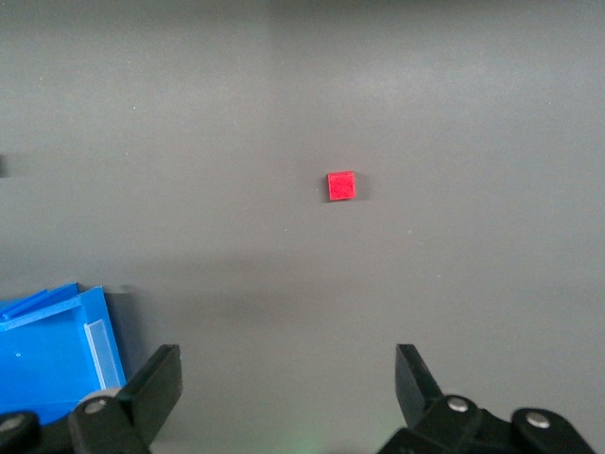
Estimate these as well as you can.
What's the depth of the point at <370, 15> in this frame? -> 49.6 cm
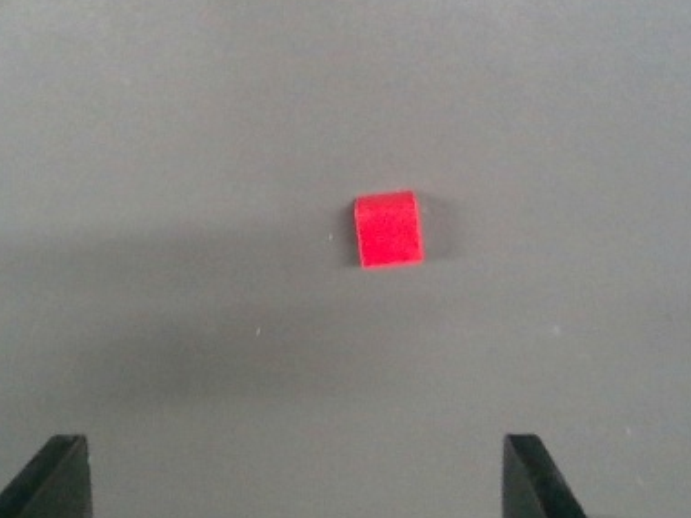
What's the depth of the point at <522, 177> in this frame? -> 42.4 cm
